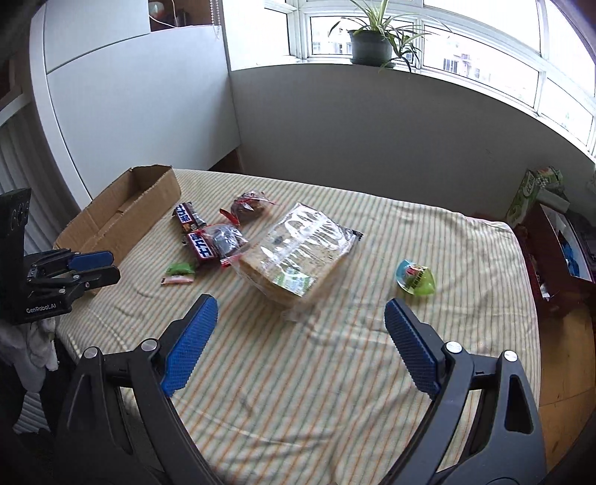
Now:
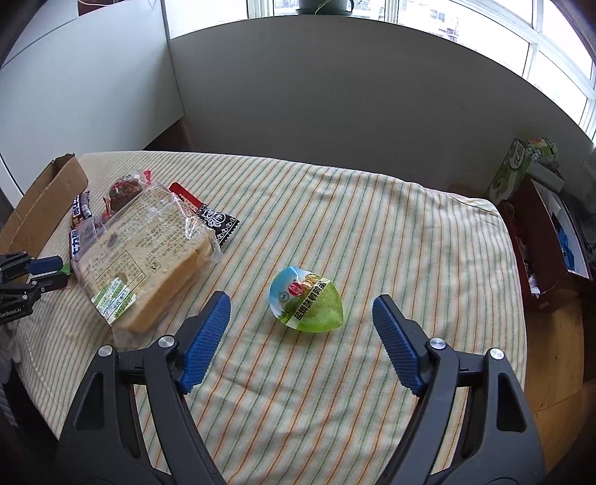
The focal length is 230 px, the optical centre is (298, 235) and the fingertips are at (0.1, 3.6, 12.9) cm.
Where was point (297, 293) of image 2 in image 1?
[412, 273]
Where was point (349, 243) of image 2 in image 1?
[428, 250]
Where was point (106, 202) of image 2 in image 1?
[228, 213]
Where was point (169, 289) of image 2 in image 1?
[330, 275]
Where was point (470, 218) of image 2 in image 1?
[494, 235]
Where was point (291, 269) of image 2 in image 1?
[406, 261]
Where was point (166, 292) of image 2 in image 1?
[328, 277]
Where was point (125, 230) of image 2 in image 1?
[292, 234]
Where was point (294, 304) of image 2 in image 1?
[410, 280]
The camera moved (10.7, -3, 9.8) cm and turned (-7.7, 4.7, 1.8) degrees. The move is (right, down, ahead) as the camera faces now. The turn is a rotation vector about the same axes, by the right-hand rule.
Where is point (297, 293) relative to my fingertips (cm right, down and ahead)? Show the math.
In image 1: (412, 273)
Lens distortion: too large to triangulate
Depth ≈ 14.2 cm
Right of the camera = (x − centre x) × depth / focal length = (297 − 298) × 14.2 / 230 = -0.1 cm
Down from the camera = (y − centre y) × depth / focal length = (293 − 235) × 14.2 / 230 = 3.6 cm
From the fingertips = (right, down, depth) − fingertips = (-0.1, 3.6, 14.2) − (0.1, 3.6, 12.9) = (-0.2, 0.0, 1.3) cm
Between the fingers? maybe
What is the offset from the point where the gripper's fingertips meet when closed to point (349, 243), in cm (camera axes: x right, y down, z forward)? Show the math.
In image 1: (428, 250)
Lens distortion: too large to triangulate
Depth ≈ 18.6 cm
Right of the camera = (x − centre x) × depth / focal length = (349 − 298) × 18.6 / 230 = 4.1 cm
Down from the camera = (y − centre y) × depth / focal length = (243 − 235) × 18.6 / 230 = 0.6 cm
From the fingertips = (right, down, depth) − fingertips = (4.1, 0.6, 18.6) − (0.1, 3.6, 12.9) = (4.0, -3.0, 5.7) cm
Between the fingers? no
